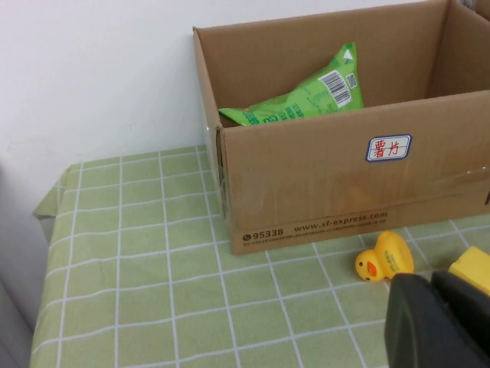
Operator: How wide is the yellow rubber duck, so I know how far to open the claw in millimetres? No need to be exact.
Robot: 36
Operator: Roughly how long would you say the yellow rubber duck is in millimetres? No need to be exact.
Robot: 50
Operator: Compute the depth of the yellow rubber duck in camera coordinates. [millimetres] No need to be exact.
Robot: 414
